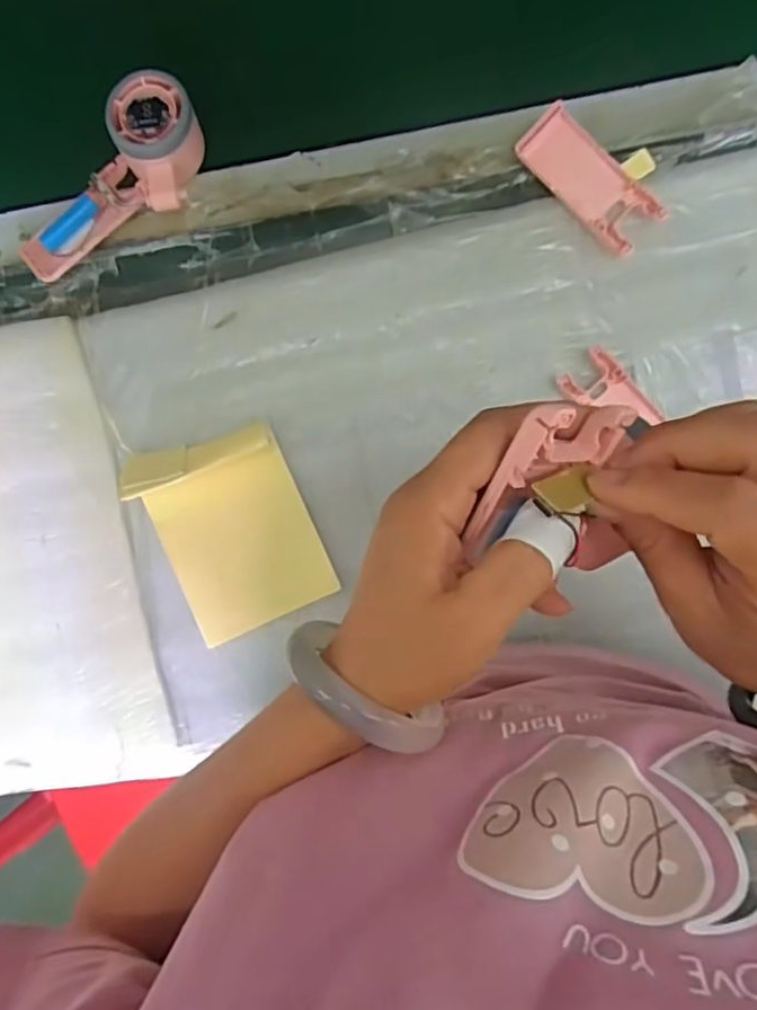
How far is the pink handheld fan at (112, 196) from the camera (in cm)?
48.7
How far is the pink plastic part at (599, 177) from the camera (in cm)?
46.1
